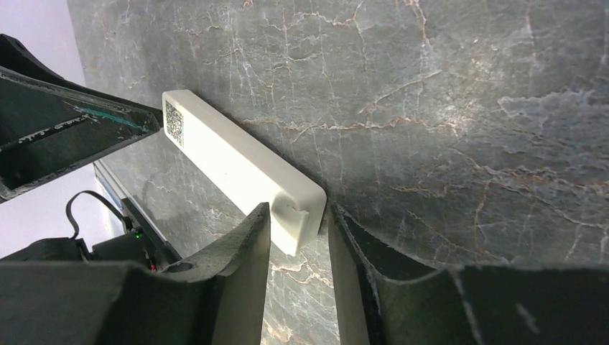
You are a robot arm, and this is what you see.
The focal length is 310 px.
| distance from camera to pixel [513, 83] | 0.087 m |
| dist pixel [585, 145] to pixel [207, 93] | 0.200 m |
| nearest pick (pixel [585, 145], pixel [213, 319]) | pixel [213, 319] |
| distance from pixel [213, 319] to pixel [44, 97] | 0.177 m |
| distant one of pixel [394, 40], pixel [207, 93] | pixel [207, 93] |
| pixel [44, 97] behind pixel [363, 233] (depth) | 0.062 m |
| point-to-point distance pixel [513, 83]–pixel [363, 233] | 0.062 m |
